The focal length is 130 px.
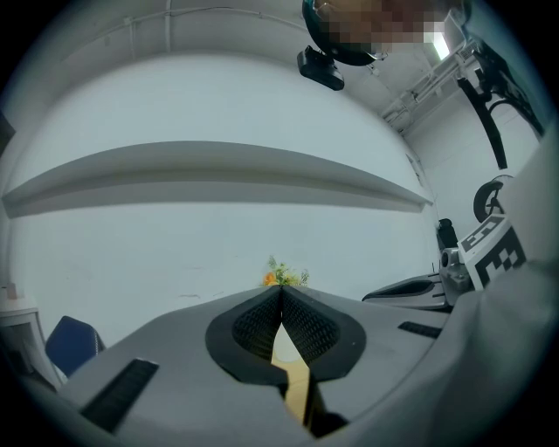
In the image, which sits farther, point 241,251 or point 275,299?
point 241,251

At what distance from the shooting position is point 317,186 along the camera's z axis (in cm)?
77.2

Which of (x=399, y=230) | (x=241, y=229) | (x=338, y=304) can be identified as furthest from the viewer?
(x=399, y=230)

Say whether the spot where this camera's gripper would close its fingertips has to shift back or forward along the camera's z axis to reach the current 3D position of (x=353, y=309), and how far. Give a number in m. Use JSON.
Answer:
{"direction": "back", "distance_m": 0.046}

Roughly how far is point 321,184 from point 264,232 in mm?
489

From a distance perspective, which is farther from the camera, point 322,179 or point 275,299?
point 322,179

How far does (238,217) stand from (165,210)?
320mm

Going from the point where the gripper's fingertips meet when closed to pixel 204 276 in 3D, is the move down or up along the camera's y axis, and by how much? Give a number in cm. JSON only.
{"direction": "down", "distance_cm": 15.2}

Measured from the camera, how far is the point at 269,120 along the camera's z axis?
21.04 inches

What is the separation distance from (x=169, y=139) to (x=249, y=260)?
1.864 ft

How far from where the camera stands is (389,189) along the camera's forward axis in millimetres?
1005

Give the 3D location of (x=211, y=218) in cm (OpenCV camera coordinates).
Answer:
(-28.1, -1.6, 51.3)

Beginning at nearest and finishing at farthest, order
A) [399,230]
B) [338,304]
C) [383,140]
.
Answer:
[338,304]
[399,230]
[383,140]

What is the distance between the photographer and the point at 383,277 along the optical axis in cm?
77.4

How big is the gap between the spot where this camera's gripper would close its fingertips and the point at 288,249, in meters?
0.49

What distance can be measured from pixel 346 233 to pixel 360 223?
7.00 inches

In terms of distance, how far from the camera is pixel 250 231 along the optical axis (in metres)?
0.55

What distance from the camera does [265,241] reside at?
563 millimetres

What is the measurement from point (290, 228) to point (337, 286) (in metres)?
0.40

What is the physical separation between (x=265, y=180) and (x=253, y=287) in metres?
0.51

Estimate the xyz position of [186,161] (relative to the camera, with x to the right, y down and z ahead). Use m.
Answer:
(-0.411, -0.269, 0.482)

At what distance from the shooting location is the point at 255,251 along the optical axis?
53.7 centimetres

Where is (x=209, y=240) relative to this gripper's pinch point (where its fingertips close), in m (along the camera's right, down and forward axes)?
(-0.287, 0.019, 0.376)

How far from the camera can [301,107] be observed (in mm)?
680

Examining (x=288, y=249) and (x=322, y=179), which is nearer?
(x=288, y=249)

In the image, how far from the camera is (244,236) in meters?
0.54

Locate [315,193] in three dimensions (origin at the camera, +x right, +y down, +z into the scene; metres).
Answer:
(0.214, -0.171, 0.748)
